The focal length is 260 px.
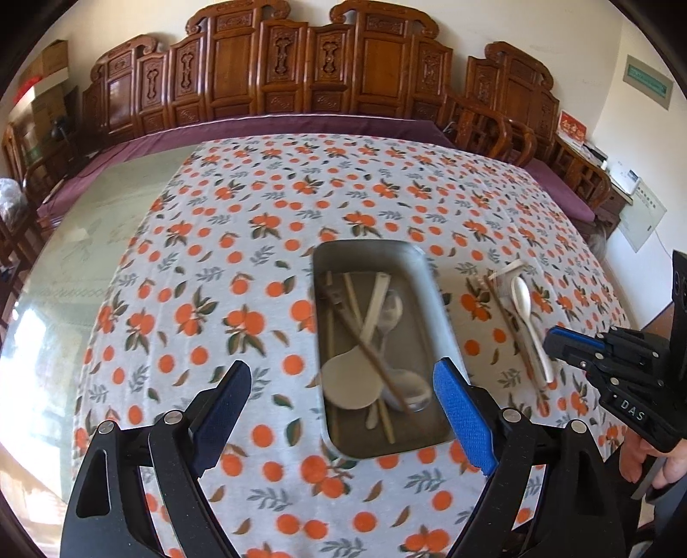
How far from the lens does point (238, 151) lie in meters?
0.506

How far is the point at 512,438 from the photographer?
60mm

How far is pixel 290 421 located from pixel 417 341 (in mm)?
154

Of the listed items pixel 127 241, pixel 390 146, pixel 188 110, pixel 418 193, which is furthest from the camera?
pixel 188 110

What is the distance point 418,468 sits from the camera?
0.196 metres

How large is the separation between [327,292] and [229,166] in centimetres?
37.6

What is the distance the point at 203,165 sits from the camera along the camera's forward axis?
467 mm

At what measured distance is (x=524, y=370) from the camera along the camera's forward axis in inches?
10.21

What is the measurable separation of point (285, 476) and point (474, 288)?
315mm

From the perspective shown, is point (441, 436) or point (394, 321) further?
point (394, 321)

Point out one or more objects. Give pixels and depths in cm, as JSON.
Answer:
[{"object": "white rice paddle", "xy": [346, 382], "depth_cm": 21.7}, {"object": "white spoon", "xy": [526, 305], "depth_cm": 30.8}, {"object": "metal spoon", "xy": [391, 309], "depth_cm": 27.6}, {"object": "orange-print tablecloth", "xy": [215, 258], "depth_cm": 31.8}, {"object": "metal tray", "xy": [434, 301], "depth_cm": 25.3}]

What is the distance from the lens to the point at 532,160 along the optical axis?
3.472 ft

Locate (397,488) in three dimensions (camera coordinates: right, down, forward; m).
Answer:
(0.048, 0.175, 0.184)

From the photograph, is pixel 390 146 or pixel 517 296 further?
pixel 390 146

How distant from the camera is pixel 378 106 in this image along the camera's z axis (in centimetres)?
102.7

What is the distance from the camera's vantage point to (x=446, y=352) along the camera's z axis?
23.1cm

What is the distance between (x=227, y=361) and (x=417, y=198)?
1.305 ft

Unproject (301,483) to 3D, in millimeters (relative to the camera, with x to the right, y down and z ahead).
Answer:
(-36, 165, 182)
